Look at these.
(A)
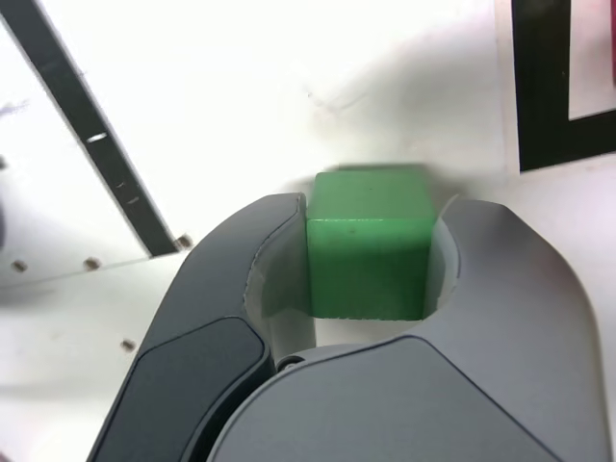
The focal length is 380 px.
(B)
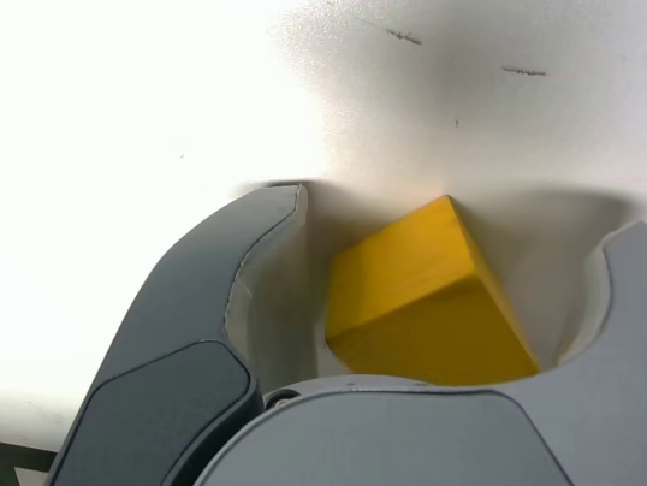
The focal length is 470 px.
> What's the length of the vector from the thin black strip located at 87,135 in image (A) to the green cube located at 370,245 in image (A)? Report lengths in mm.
147 millimeters
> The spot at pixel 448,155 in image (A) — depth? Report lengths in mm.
157 millimeters
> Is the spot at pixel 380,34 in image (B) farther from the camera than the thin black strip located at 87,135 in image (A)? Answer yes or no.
No
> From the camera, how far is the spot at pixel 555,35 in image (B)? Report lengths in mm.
113 millimeters
